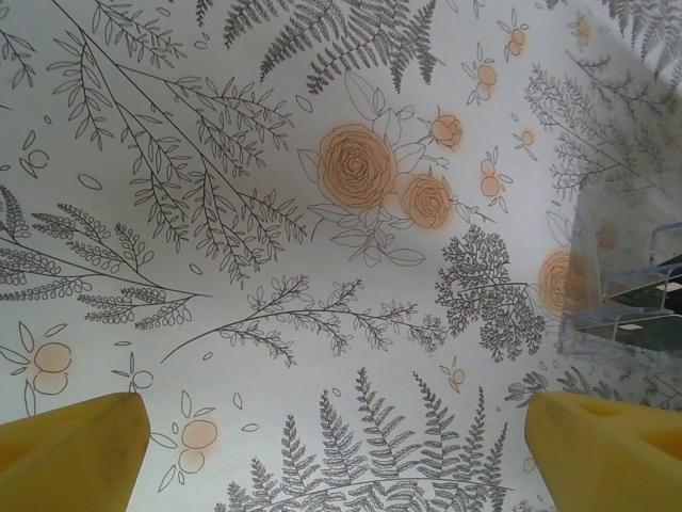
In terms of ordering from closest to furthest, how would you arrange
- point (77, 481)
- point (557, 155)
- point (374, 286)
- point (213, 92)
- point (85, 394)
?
point (77, 481), point (85, 394), point (213, 92), point (374, 286), point (557, 155)

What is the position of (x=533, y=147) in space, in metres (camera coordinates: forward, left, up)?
(0.240, -0.110, 0.063)

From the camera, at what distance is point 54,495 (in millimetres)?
66

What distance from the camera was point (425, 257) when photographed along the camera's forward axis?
0.674 ft

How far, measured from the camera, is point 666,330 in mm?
226

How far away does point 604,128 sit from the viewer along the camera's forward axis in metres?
0.269

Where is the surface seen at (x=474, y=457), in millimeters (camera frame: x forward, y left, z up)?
(214, -68, -104)

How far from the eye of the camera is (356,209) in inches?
7.49

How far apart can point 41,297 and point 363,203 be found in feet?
0.424

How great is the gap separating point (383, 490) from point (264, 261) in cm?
11.9

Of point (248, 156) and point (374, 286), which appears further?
point (374, 286)

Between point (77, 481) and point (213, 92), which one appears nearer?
point (77, 481)

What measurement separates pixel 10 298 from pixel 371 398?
144 mm

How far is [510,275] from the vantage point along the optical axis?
229 mm

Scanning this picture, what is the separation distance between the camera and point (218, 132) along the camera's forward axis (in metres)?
0.165

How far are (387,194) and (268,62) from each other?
0.078 meters

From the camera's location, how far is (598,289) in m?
0.260
